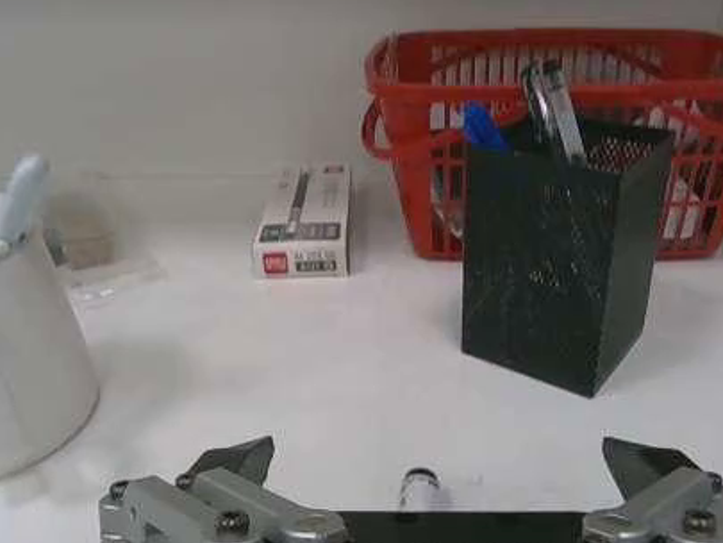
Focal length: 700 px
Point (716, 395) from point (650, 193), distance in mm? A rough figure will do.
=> Approximately 100 millimeters.
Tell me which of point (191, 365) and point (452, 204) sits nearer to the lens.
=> Point (191, 365) is nearer the lens.
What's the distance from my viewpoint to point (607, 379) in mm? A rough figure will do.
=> Looks like 329 millimeters.
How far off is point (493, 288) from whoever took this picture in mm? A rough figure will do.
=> Its depth is about 327 millimeters.
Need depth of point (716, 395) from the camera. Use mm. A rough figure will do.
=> 312 millimeters or so.
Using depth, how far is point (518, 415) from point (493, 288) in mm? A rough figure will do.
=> Approximately 60 millimeters.
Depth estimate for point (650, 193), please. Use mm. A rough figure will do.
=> Roughly 304 millimeters from the viewpoint.
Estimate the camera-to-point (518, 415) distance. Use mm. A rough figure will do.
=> Its depth is about 309 millimeters.
